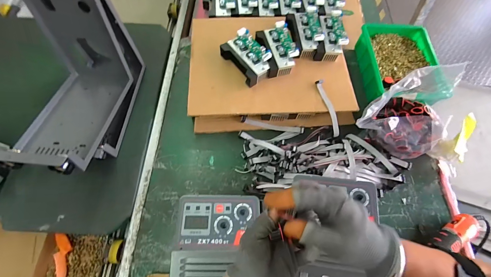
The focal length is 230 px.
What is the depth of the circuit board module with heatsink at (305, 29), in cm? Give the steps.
Edges: (295, 12), (312, 58)
True size ≈ 12.4 cm
Size in the image = √((312 − 295)² + (58 − 12)²) = 49 px
Depth = focal length × true size / size in the image = 230 × 12.4 / 49 = 58.2 cm
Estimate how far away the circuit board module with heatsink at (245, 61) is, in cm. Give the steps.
Edges: (232, 39), (266, 77)
True size ≈ 12.3 cm
Size in the image = √((266 − 232)² + (77 − 39)²) = 51 px
Depth = focal length × true size / size in the image = 230 × 12.3 / 51 = 55.5 cm
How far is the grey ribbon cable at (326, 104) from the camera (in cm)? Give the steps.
Edges: (319, 79), (338, 136)
True size ≈ 14.0 cm
Size in the image = √((338 − 319)² + (136 − 79)²) = 60 px
Depth = focal length × true size / size in the image = 230 × 14.0 / 60 = 53.7 cm
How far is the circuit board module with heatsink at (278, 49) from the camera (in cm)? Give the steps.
Edges: (275, 23), (291, 71)
True size ≈ 12.4 cm
Size in the image = √((291 − 275)² + (71 − 23)²) = 51 px
Depth = focal length × true size / size in the image = 230 × 12.4 / 51 = 55.9 cm
